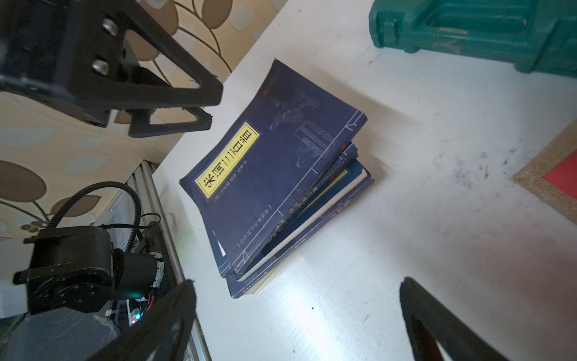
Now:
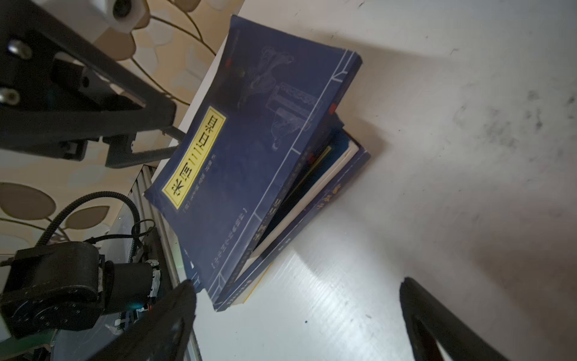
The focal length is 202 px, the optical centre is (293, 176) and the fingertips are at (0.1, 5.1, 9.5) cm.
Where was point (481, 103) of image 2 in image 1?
[452, 155]
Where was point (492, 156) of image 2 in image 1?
[457, 192]
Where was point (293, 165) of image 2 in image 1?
[311, 180]
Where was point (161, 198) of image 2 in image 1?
[193, 187]
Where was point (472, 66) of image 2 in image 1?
[447, 128]
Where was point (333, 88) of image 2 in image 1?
[346, 133]
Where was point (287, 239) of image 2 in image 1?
[303, 239]
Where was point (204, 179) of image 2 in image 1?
[235, 178]
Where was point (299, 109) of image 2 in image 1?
[320, 142]
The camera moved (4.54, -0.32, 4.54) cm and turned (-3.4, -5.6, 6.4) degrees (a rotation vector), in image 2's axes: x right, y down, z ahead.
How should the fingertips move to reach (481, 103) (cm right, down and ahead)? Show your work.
In image 1: (452, 155)
Lens distortion: small, but non-square pixels can throw off triangulation
Depth: about 14.2 cm
Right of the camera: about 13.3 cm
Down from the camera: about -4.8 cm
From the fingertips = (right, down, depth) - fingertips = (13.3, -4.8, 14.2) - (0.1, 5.1, 9.5) = (13.2, -9.9, 4.7) cm
If I closed now, would that point be between the fingertips? no
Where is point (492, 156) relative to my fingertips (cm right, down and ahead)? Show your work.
In image 1: (457, 192)
Lens distortion: small
With the camera's turn undone = (457, 192) rotated by (3.4, 5.6, -6.4) degrees = (493, 160)
Disparity in y = 160 - 156 = 4 px, too small to triangulate
Depth: about 13.2 cm
Right of the camera = (x - centre x) * depth / focal length = (492 - 293) * 13.2 / 202 = 13.0 cm
Down from the camera = (y - centre y) * depth / focal length = (156 - 176) * 13.2 / 202 = -1.3 cm
From the fingertips = (right, down, depth) - fingertips = (13.0, -1.3, 13.2) - (0.1, 5.1, 9.5) = (12.9, -6.4, 3.7) cm
If I closed now, would that point be between the fingertips? no
